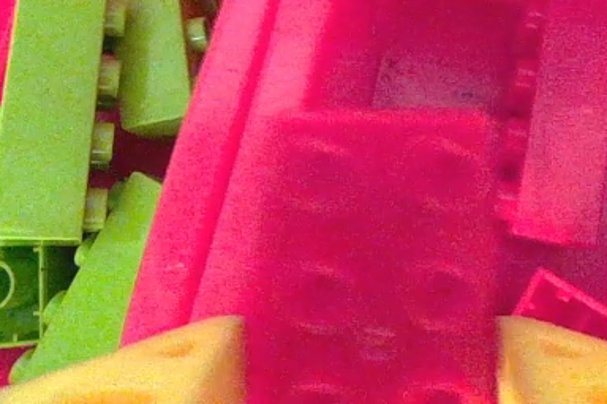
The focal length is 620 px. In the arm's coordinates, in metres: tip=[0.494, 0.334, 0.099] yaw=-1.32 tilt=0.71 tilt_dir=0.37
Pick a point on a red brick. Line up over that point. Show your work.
Red brick: at (365, 218)
Where the gripper would land: (369, 348)
Offset right in the image ≈ 0.001 m
Offset up in the image ≈ 0.018 m
Image right, in the arm's axes = (cos(yaw), sin(yaw)) = (cos(-1.32), sin(-1.32)) = (0.248, -0.969)
Image up, in the arm's axes = (-sin(yaw), cos(yaw)) = (0.969, 0.248)
Move = offset right × image right + offset up × image up = 0.001 × (0.248, -0.969) + 0.018 × (0.969, 0.248) = (0.018, 0.003) m
Target = tip + move = (0.494, 0.334) + (0.018, 0.003) = (0.512, 0.337) m
Distance to move = √(0.018² + 0.003²) = 0.018 m
Lined up to begin with (within 0.02 m)? 0.018 < 0.02, so yes
